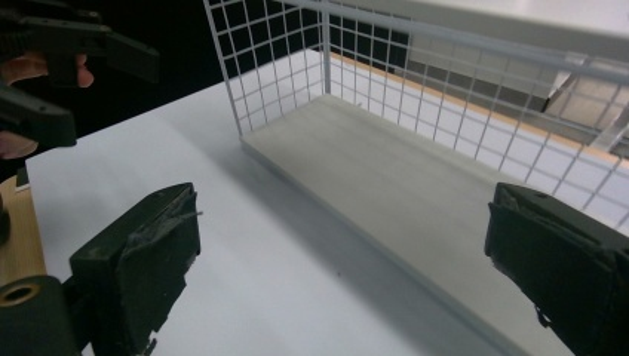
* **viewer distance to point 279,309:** 25.6 cm
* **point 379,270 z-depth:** 27.3 cm
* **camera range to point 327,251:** 29.1 cm
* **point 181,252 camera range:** 7.8 cm
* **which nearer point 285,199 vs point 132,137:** point 285,199
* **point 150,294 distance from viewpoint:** 6.5 cm
